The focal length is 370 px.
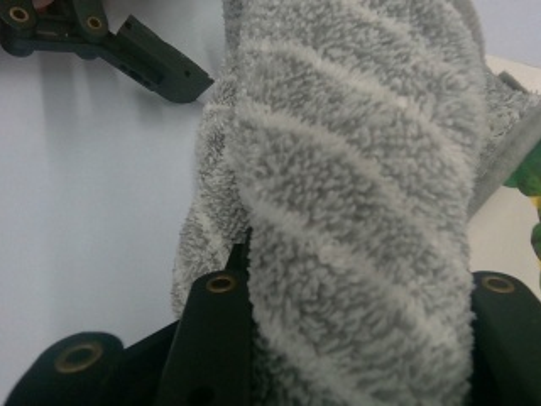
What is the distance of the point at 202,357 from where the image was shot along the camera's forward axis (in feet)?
0.185

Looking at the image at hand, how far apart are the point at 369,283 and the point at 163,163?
12.7 cm

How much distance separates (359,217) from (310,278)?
0.045ft

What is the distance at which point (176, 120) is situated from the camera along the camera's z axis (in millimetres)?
175

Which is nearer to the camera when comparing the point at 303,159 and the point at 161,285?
the point at 303,159

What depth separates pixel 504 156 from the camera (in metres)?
0.108

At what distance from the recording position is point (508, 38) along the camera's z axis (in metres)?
0.169

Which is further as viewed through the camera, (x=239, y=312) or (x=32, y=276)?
(x=32, y=276)

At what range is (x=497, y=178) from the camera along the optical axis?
111 mm

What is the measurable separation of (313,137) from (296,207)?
0.046ft

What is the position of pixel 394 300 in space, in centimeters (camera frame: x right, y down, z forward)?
(2.1, 1.6, 5.9)

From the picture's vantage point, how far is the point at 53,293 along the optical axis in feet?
0.478

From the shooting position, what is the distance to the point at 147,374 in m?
0.069

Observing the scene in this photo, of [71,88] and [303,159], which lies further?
[71,88]

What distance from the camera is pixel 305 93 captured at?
0.242 feet

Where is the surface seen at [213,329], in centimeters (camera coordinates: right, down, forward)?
(-0.9, 2.1, 6.3)

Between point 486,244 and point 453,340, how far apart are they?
0.224ft

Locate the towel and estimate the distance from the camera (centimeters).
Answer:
(352, 210), 6.4 centimeters
